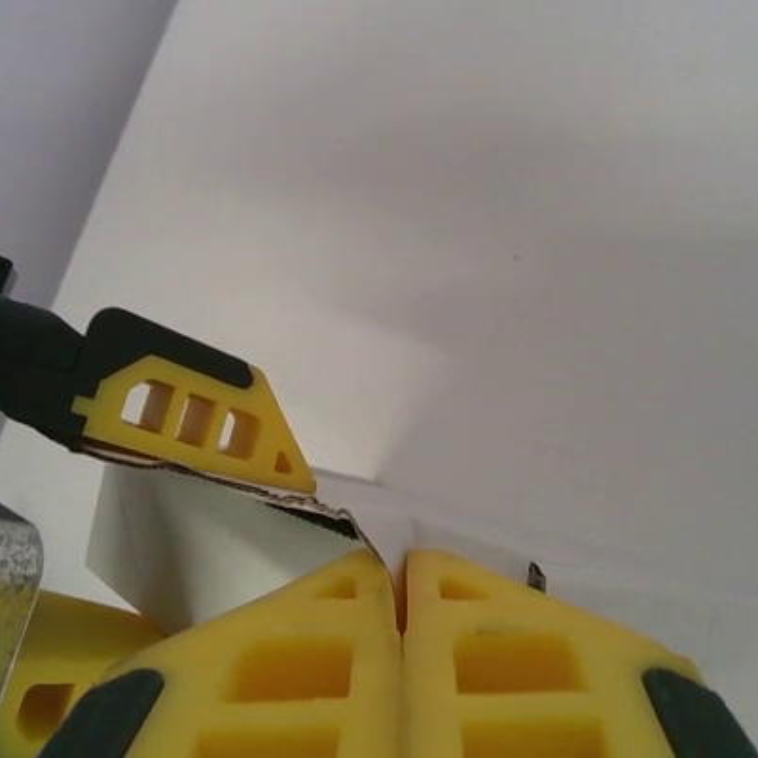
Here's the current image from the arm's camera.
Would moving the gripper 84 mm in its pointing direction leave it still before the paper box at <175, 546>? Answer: no
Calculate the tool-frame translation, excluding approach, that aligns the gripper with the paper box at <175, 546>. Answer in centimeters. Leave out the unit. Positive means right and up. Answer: (-5.1, -5.0)
